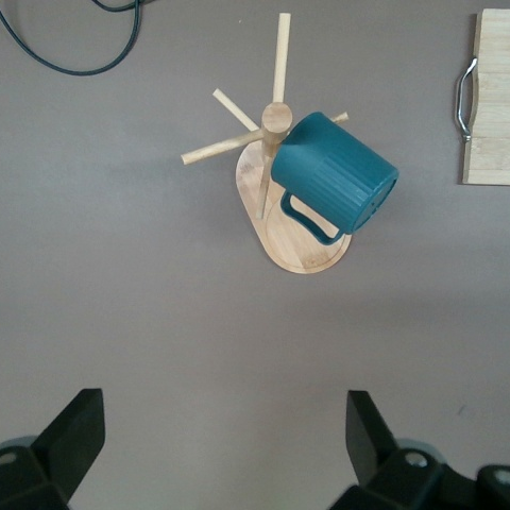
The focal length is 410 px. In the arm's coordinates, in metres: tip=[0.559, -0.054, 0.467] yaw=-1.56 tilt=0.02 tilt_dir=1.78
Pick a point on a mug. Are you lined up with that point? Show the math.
Mug: pixel (324, 167)
Going straight down, the gripper lands at: (250, 271)
Offset right in the image ≈ 0.073 m
Offset up in the image ≈ 0.122 m
Image right, in the arm's axes = (cos(yaw), sin(yaw)) = (cos(-1.56), sin(-1.56)) = (0.011, -1.000)
Image up, in the arm's axes = (-sin(yaw), cos(yaw)) = (1.000, 0.011)
Move = offset right × image right + offset up × image up = 0.073 × (0.011, -1.000) + 0.122 × (1.000, 0.011) = (0.123, -0.072) m
Target = tip + move = (0.559, -0.054) + (0.123, -0.072) = (0.682, -0.126) m
Distance to move = √(0.123² + (-0.072)²) = 0.143 m
Lined up (within 0.02 m)? 0.143 ≥ 0.02, so no
